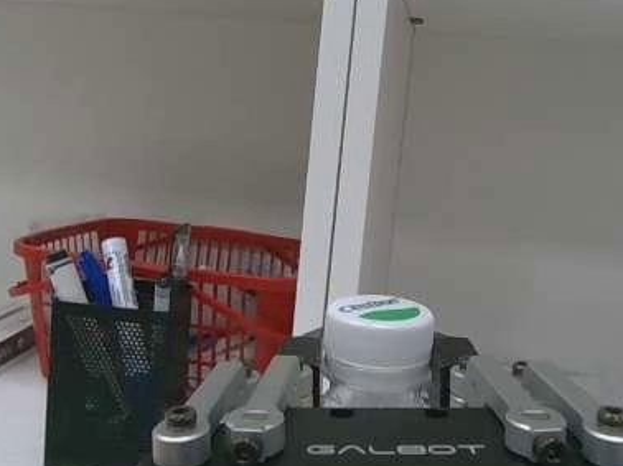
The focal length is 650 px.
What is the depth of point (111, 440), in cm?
39.3
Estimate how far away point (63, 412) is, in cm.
39.1
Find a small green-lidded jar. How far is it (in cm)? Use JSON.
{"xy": [378, 341], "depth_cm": 18.1}
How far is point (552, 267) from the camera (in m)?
0.603
